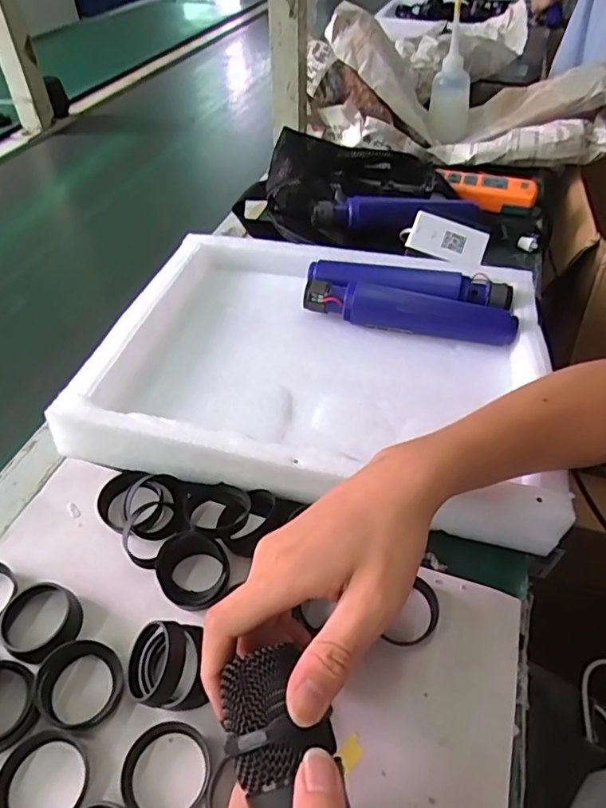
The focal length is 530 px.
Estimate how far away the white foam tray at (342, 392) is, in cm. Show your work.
Endpoints: (45, 411), (574, 519)
Physical span ~ 45.1 cm
Span in pixels = sqrt((574 - 45)**2 + (519 - 411)**2) = 540 px
Depth = focal length * physical span / span in pixels = 530 * 45.1 / 540 = 44.3 cm
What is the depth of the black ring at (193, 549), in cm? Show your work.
Endpoints: (192, 531), (192, 611)
Physical span ~ 5.1 cm
Span in pixels = 611 - 531 = 80 px
Depth = focal length * physical span / span in pixels = 530 * 5.1 / 80 = 33.8 cm
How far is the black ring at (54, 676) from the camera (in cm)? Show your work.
Endpoints: (79, 640), (79, 731)
Physical span ~ 5.1 cm
Span in pixels = 731 - 640 = 91 px
Depth = focal length * physical span / span in pixels = 530 * 5.1 / 91 = 29.7 cm
